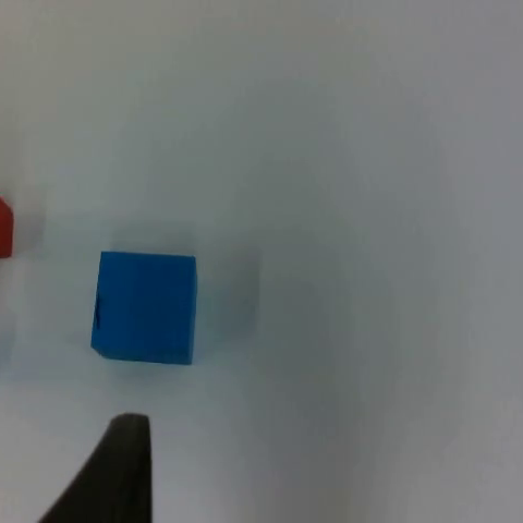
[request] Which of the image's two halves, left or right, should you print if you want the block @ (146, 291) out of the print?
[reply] Right.
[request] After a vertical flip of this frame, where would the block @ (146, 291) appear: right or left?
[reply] Left.
